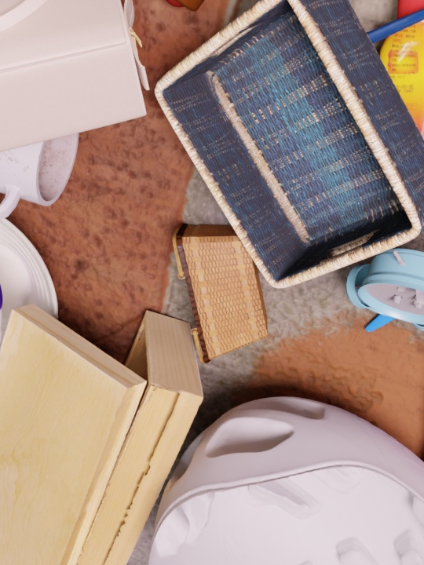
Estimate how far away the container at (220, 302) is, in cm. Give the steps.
Edge pixels: (186, 223), (218, 356)
True size ≈ 11.7 cm
Size in the image = √((218 − 186)² + (356 − 223)²) = 137 px
Focal length ≈ 720 px
Distance from the camera = focal length × true size ÷ size in the image = 720 × 11.7 ÷ 137 = 61.5 cm
